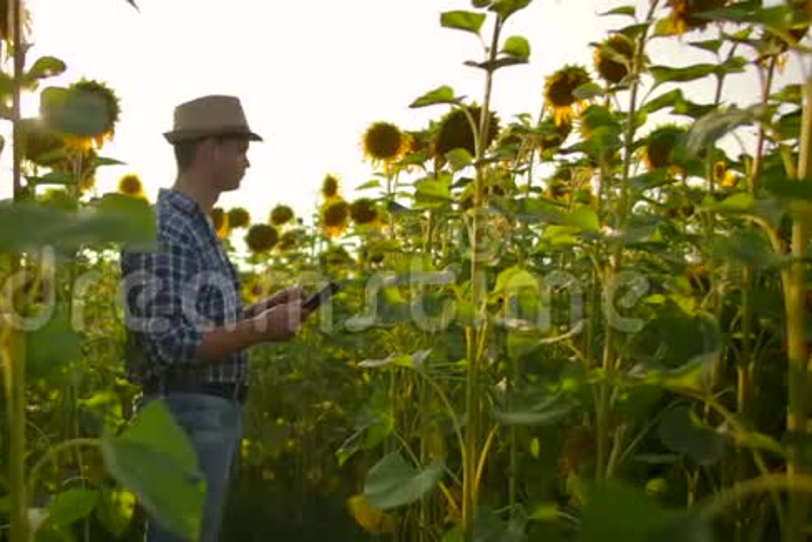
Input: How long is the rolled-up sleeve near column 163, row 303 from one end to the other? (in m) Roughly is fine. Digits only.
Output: 0.3
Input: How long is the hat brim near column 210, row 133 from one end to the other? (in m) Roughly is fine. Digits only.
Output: 0.3
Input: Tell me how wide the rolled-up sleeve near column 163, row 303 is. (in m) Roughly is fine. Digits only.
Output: 0.2
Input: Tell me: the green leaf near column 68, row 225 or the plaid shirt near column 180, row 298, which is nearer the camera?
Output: green leaf
